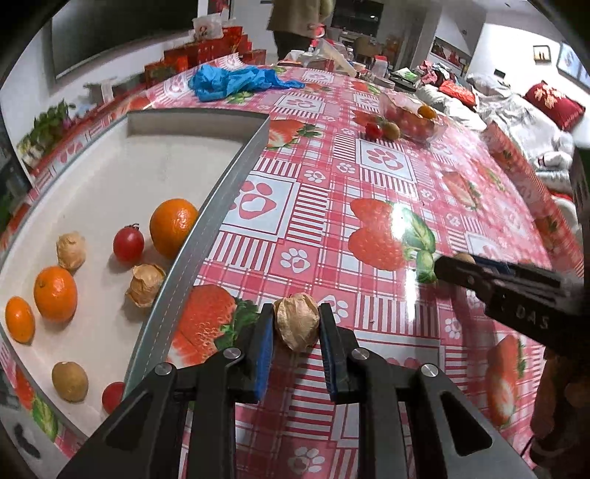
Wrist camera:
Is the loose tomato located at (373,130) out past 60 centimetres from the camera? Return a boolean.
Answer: False
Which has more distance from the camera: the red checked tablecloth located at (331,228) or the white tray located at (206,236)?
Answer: The red checked tablecloth.
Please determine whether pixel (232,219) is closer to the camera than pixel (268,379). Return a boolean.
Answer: False
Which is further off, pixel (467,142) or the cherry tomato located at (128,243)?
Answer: Pixel (467,142).
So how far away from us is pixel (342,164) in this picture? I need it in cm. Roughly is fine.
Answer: 22 centimetres.
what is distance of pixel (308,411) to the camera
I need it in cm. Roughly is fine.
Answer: 10 centimetres.
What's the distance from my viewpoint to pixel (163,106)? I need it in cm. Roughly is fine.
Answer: 27 centimetres.
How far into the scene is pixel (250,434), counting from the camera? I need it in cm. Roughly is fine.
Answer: 9 centimetres.
